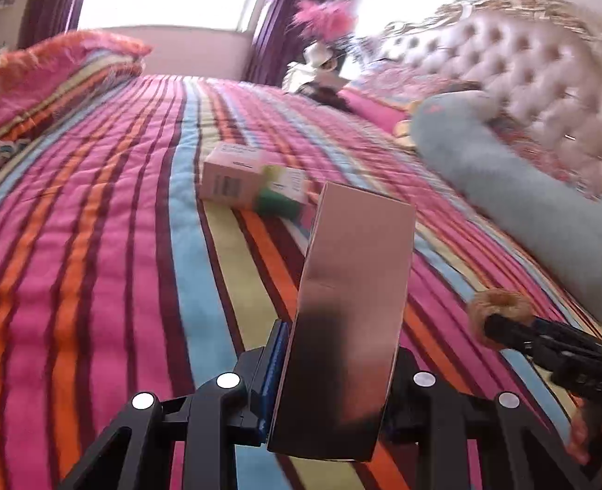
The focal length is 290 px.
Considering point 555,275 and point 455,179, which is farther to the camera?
point 455,179

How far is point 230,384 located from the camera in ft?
0.229

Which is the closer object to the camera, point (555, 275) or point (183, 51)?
point (555, 275)

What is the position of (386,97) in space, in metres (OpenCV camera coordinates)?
(0.350, -0.635, 1.069)

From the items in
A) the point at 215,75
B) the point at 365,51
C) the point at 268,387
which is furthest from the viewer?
the point at 215,75

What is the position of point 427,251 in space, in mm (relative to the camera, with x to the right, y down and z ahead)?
(160, 7, 338)

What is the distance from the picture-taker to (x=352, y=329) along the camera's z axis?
0.072 metres

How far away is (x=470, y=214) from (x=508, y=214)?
11.1 cm

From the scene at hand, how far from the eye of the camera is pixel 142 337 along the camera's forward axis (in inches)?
6.12

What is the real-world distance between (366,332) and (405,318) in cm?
18.1

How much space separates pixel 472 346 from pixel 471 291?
9.3 cm

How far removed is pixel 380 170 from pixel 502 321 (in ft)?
1.462

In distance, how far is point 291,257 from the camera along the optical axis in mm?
258

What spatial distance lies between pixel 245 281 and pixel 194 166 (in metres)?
0.209

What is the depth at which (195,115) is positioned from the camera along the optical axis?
1.788 feet

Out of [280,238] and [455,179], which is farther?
[455,179]

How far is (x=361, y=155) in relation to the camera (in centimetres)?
60.0

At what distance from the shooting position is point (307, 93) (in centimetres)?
116.8

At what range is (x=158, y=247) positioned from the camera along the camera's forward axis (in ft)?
0.728

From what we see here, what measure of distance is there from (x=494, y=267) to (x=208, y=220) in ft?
1.303

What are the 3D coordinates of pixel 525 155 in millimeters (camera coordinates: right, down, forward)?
(655, -280, 625)

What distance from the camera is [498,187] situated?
1.820ft

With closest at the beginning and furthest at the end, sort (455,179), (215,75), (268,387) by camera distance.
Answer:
(268,387)
(455,179)
(215,75)
